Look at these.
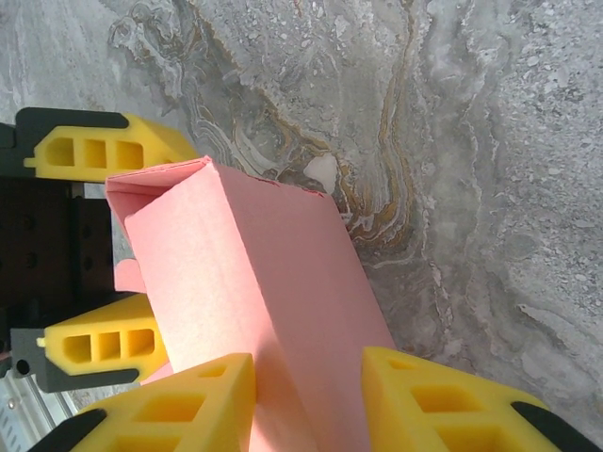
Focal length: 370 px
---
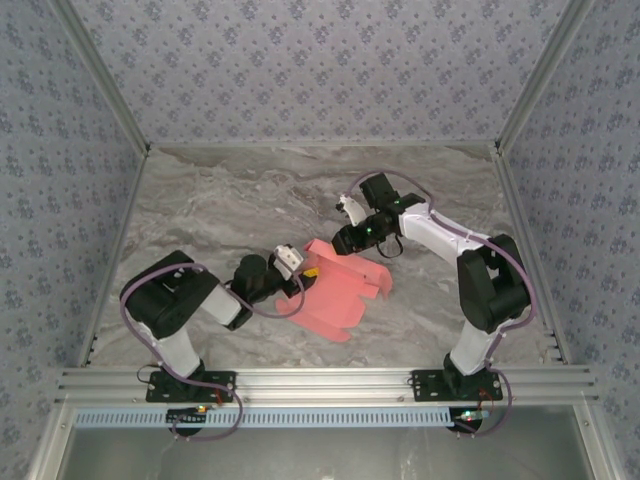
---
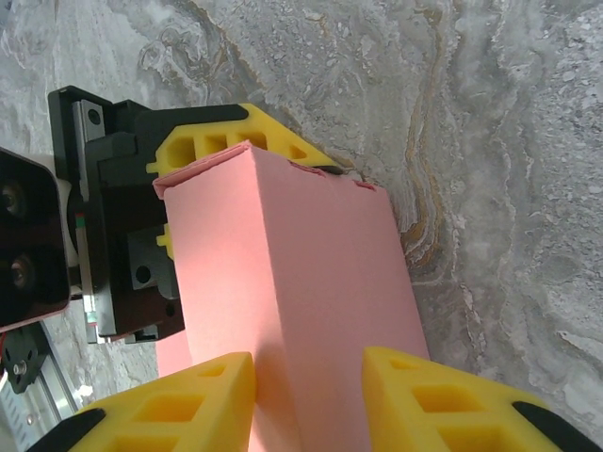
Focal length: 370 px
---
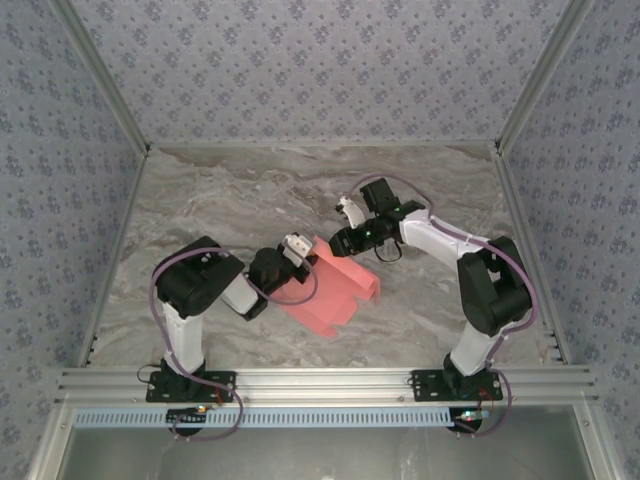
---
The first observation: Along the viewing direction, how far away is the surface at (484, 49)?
About 0.157 m.
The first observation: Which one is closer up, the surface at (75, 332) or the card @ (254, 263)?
The card @ (254, 263).
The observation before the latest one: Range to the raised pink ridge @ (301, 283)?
About 0.101 m.
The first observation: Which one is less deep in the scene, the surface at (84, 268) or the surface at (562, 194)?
The surface at (562, 194).
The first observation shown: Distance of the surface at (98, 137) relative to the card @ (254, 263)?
About 0.085 m.
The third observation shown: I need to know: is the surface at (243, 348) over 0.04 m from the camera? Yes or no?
Yes.
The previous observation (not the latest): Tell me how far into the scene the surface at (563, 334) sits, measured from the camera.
About 0.139 m.
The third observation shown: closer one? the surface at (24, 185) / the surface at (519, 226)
The surface at (24, 185).
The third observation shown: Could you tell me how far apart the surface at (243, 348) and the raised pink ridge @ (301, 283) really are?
About 0.023 m.
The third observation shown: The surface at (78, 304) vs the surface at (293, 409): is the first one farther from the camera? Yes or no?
Yes.
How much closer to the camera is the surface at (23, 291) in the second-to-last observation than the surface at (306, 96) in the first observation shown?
0.102 m.
